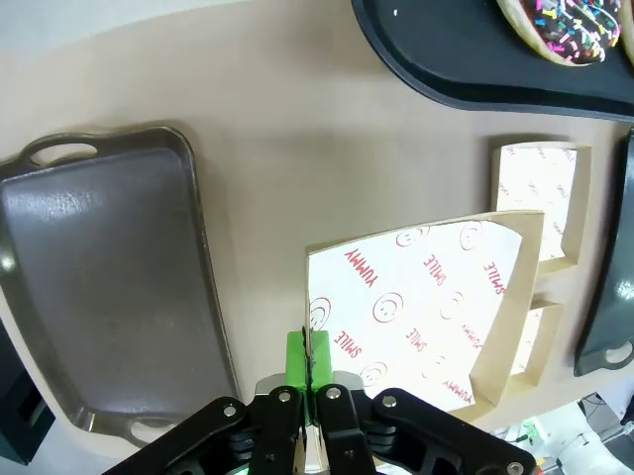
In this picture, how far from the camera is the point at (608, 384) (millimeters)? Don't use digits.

four hundred ninety-one millimetres

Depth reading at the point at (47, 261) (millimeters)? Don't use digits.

three hundred twenty-eight millimetres

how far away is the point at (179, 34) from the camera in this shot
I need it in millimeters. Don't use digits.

two hundred sixty-four millimetres

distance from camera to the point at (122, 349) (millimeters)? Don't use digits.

three hundred seventy-four millimetres

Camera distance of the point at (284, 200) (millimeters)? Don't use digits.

three hundred twenty-seven millimetres

